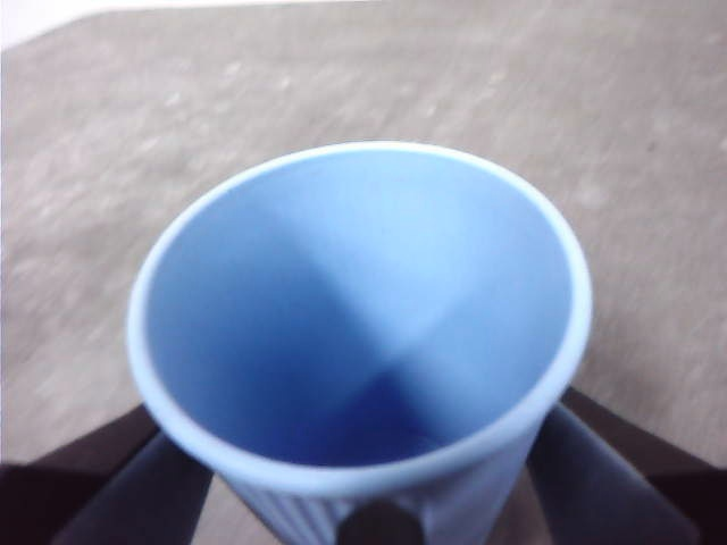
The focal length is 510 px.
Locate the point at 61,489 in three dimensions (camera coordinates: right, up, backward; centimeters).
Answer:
(-4.1, -2.9, -6.7)

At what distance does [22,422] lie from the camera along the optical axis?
0.211 metres

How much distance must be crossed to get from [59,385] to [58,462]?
0.169 meters

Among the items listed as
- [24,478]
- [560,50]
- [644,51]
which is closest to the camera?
[24,478]

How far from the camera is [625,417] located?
0.568 feet

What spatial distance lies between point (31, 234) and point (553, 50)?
1.281 feet

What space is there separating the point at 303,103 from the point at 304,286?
314 millimetres

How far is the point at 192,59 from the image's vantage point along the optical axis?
0.529 metres

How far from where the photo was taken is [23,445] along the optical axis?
20.3 cm

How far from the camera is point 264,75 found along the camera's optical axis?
1.519ft

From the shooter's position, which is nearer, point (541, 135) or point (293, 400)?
point (293, 400)

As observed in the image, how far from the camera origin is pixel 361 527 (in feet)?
0.208

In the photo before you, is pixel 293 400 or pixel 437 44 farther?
pixel 437 44

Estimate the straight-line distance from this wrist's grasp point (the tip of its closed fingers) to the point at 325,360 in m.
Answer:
0.015

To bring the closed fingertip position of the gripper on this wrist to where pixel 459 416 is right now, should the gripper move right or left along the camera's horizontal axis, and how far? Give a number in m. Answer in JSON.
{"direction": "right", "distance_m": 0.024}

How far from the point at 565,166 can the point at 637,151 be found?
4.0 centimetres

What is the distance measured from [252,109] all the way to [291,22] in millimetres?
217

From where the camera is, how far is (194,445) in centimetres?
6.6

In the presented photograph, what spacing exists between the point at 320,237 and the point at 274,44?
1.531 feet

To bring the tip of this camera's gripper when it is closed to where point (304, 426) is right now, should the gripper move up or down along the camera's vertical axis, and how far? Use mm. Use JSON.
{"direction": "down", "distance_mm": 18}

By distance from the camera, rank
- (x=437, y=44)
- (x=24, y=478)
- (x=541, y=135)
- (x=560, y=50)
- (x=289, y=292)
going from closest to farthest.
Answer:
(x=24, y=478) < (x=289, y=292) < (x=541, y=135) < (x=560, y=50) < (x=437, y=44)

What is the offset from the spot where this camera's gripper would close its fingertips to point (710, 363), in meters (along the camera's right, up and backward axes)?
(0.120, -0.007, -0.048)

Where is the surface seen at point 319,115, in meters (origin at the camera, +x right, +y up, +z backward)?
(-0.040, 0.117, -0.385)

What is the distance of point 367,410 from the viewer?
0.512ft

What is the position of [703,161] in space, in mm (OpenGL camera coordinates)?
(171, 57, -266)

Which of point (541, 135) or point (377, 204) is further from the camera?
point (541, 135)

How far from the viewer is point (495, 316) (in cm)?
11.4
